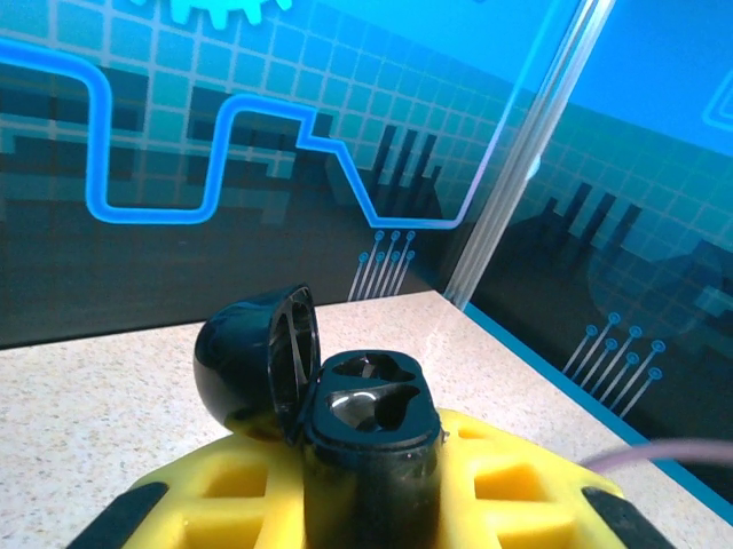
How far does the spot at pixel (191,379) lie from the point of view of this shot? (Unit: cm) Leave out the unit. 49.5
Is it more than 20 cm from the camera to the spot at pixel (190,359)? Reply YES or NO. YES
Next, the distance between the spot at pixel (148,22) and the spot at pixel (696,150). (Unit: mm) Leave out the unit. 703
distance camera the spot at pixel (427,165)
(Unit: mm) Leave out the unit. 699
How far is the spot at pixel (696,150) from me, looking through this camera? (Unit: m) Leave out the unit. 0.625
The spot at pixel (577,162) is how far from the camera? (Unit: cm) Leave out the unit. 75.0
